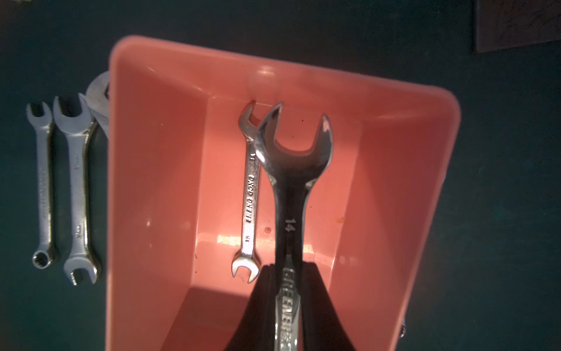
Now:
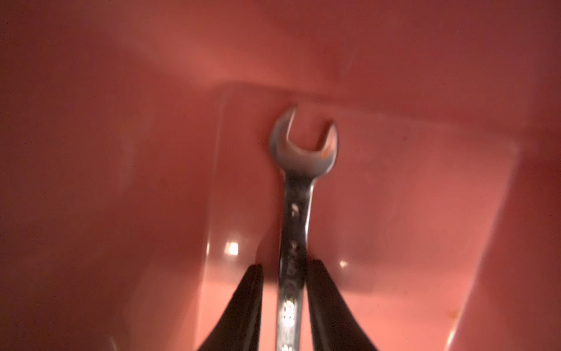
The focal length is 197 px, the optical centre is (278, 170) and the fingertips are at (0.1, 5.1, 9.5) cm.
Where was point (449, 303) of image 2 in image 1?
[337, 215]
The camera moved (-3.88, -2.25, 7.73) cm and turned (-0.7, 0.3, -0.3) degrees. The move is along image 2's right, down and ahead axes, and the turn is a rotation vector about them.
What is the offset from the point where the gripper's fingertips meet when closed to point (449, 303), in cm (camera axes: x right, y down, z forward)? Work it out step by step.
Same point in image 1: (337, 215)
Lens distortion: small
Corrected for the turn = (337, 215) rotated by (0.7, -0.3, 0.3) degrees = (335, 213)
Shift in x = 335 − 449 = -114 px
Pixels from centre = 335 − 278 = 57 px
Depth = (focal length × move right − pixels from centre × move ahead) ÷ shift = (197 × (-3.88) − 57 × 7.73) ÷ (-114) = (-764.36 − 440.61) ÷ (-114) = -1204.97 ÷ (-114) = 10.6 cm
Right of the camera ≈ 9.2 cm
Down from the camera ≈ 6.8 cm
Offset = (right, down, depth) − fingertips = (9.2, 6.8, 10.6) − (0.1, 5.1, 9.5) = (9.1, 1.7, 1.1) cm
Between the fingers? no
